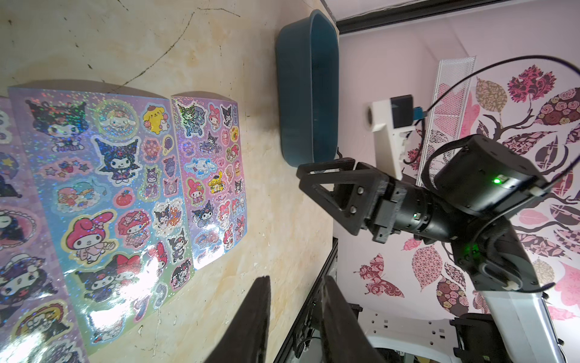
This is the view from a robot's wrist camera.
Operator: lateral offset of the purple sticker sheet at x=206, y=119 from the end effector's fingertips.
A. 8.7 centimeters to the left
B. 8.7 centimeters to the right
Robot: A. 8.7 centimeters to the left
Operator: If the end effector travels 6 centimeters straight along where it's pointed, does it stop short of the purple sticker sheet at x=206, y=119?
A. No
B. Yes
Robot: B. Yes
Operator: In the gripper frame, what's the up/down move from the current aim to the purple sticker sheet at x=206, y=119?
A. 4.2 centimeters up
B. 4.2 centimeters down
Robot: A. 4.2 centimeters up
